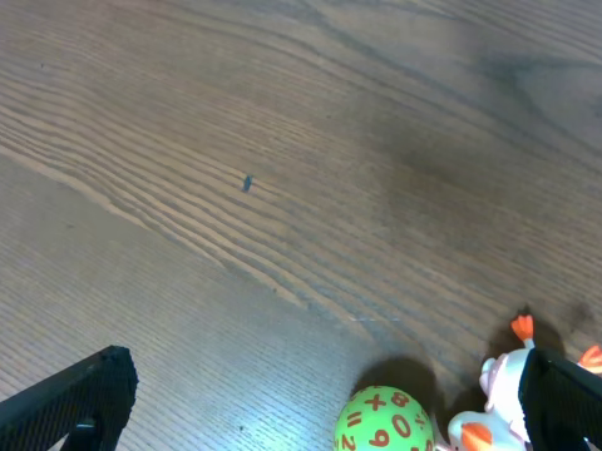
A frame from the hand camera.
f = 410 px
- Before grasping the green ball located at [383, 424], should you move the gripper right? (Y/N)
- Y
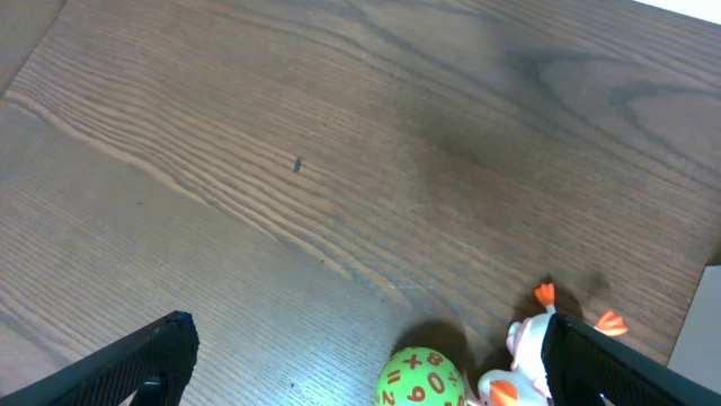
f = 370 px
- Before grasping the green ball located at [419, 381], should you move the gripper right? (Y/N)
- Y
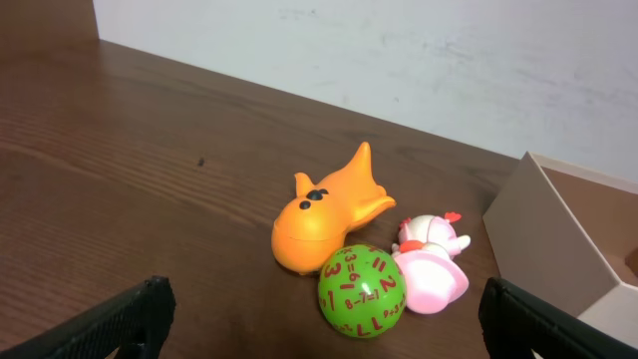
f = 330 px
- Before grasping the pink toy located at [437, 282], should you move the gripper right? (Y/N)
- Y
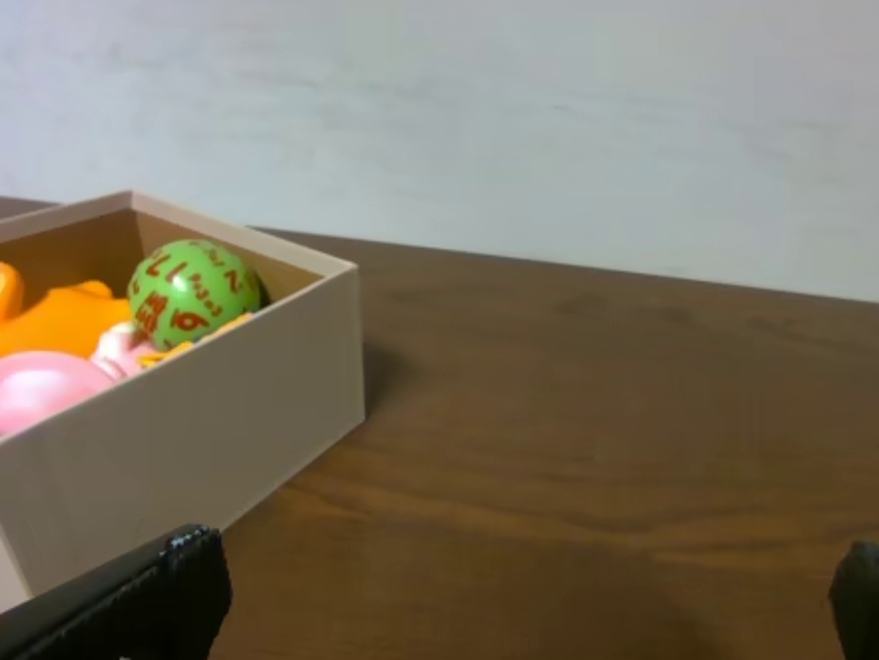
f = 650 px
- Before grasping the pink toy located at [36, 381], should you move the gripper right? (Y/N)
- N
